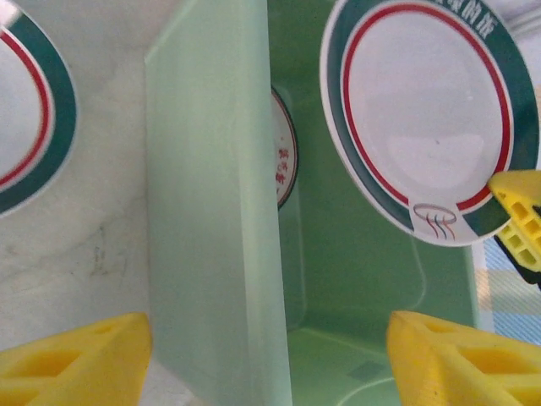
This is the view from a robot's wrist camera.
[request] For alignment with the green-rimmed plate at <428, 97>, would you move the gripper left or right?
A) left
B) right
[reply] B
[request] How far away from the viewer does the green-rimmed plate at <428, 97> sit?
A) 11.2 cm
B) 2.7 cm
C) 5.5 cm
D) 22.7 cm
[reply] D
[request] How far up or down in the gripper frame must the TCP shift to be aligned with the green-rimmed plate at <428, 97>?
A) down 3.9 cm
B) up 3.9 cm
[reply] B
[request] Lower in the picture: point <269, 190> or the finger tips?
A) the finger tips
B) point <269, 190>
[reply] A
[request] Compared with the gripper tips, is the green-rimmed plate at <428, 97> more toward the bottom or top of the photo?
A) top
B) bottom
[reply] A
